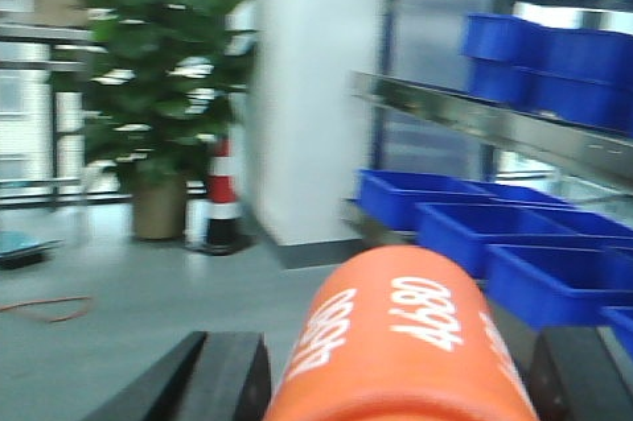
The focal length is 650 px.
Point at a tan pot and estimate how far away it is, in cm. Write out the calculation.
Pixel: (159, 207)
Opposite edges: (159, 185), (159, 239)
Size in pixels = 239 - 185 = 54 px
True size: about 23.6 cm
Distance from the camera = focal length * true size / size in pixels = 650 * 23.6 / 54 = 284.1 cm
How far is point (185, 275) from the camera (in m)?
2.47
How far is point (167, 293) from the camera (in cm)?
231.4
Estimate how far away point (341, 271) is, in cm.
15.9
